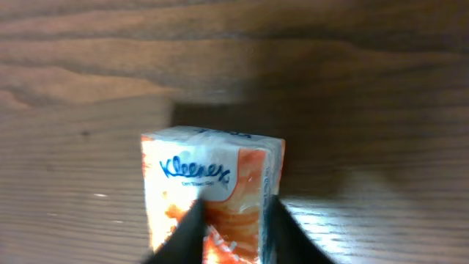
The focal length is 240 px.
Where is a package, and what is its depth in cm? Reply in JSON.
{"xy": [217, 166], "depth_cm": 7.9}
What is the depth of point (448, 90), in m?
0.081
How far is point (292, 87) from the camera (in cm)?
9.4
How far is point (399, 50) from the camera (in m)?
0.083
